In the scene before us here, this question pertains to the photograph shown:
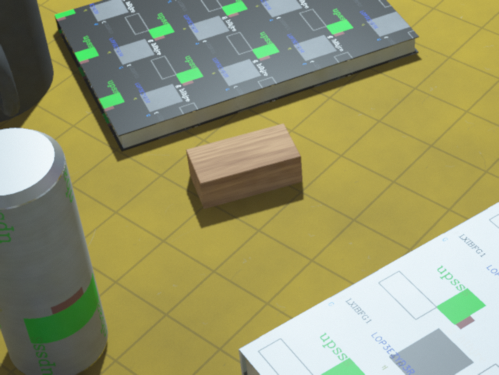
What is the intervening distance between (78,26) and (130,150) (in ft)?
0.403

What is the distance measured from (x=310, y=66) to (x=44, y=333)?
273 millimetres

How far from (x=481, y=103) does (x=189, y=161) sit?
0.623 feet

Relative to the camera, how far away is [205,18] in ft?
2.680

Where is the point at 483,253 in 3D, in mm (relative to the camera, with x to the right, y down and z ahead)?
(123, 34, 627)

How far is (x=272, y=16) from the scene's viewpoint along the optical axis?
0.812 m

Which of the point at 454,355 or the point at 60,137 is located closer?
the point at 454,355

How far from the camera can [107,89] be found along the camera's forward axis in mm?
770

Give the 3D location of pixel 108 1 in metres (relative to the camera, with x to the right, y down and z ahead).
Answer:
(-0.099, -0.130, 0.840)

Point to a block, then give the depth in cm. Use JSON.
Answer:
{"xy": [244, 166], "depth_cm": 69.8}

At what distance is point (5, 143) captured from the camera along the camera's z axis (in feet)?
1.823

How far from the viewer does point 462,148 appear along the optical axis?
72.5 cm

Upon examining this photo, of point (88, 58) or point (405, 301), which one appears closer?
point (405, 301)

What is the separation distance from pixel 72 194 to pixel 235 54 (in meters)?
0.251

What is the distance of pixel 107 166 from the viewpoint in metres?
0.738

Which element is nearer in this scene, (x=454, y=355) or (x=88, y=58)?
(x=454, y=355)

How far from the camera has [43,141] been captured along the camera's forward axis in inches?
21.84

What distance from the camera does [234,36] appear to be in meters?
0.800
